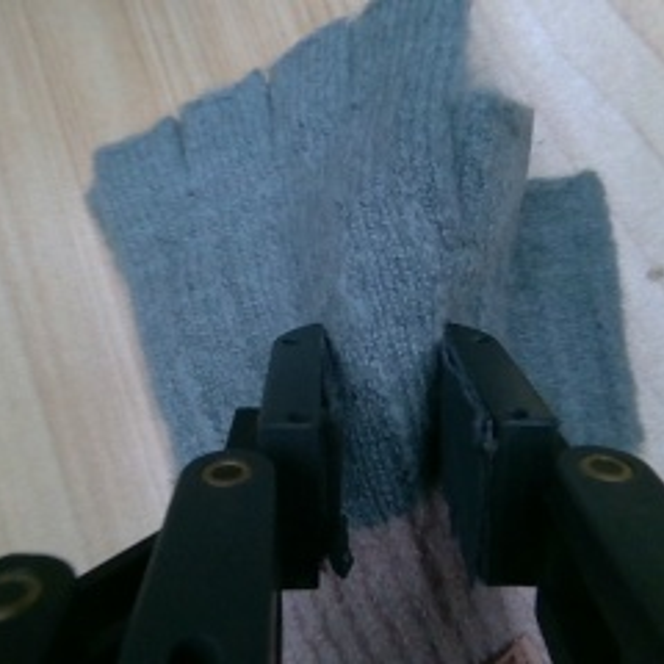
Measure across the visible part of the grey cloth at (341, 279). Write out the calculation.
Physical size ≈ 11.2 cm
Opposite edges: (146, 347), (601, 190)
Apparent size = √((601 − 146)² + (347 − 190)²) = 481 px
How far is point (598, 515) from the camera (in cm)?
6.1
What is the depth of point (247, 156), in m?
0.130
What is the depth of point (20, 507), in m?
0.147
